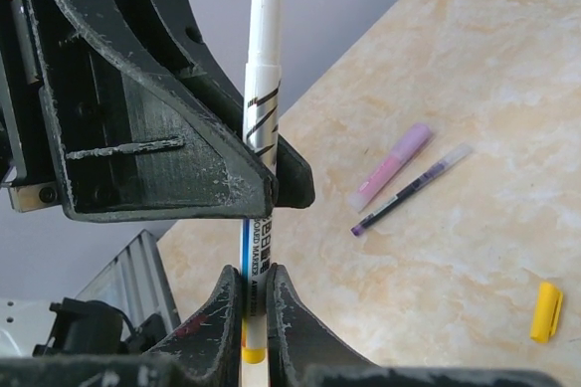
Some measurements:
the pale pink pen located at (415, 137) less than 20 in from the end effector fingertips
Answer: yes
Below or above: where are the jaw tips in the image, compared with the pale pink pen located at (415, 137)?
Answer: The jaw tips appear below the pale pink pen located at (415, 137) in the image.
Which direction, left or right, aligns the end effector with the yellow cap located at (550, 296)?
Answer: Hmm, right.
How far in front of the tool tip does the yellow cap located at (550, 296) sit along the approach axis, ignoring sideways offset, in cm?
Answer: About 6.8 cm along the axis.
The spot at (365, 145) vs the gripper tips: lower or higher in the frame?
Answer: In the frame, the spot at (365, 145) appears higher than the gripper tips.
